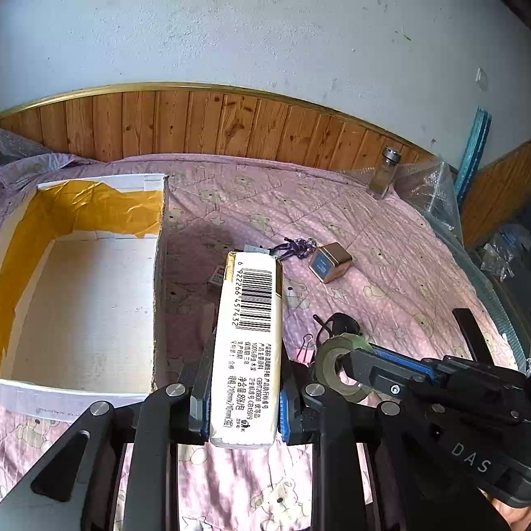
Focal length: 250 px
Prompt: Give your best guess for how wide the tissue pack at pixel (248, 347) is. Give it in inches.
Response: Roughly 1in.

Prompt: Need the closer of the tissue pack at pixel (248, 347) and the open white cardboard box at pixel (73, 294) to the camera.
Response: The tissue pack.

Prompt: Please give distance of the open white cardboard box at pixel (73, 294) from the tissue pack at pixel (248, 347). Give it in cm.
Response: Roughly 33cm.

